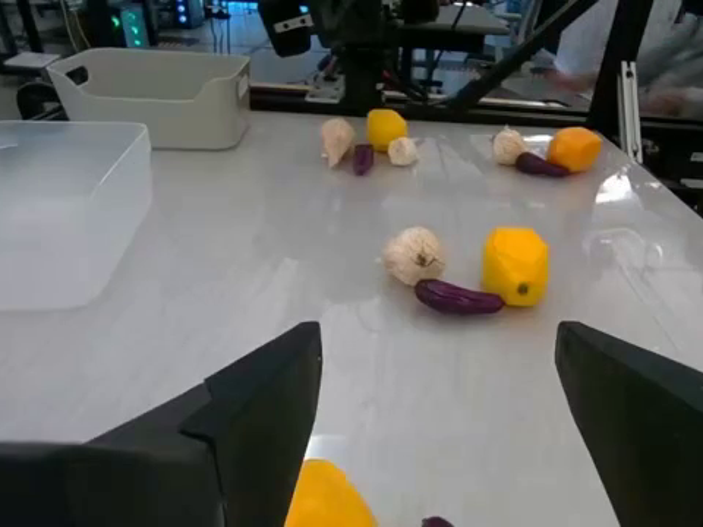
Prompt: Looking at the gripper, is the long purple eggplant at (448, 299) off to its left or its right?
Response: Right

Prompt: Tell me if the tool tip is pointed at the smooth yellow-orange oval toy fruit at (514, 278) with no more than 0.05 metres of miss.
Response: No

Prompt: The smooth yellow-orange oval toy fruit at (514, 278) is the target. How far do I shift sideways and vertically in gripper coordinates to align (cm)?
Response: Right: 6.9 centimetres / down: 6.1 centimetres

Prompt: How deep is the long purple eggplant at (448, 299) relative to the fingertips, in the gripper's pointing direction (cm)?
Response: 19.5 centimetres

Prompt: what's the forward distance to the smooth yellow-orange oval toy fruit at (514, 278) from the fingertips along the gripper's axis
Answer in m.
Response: 0.202 metres

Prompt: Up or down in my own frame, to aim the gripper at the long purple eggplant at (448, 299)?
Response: Down

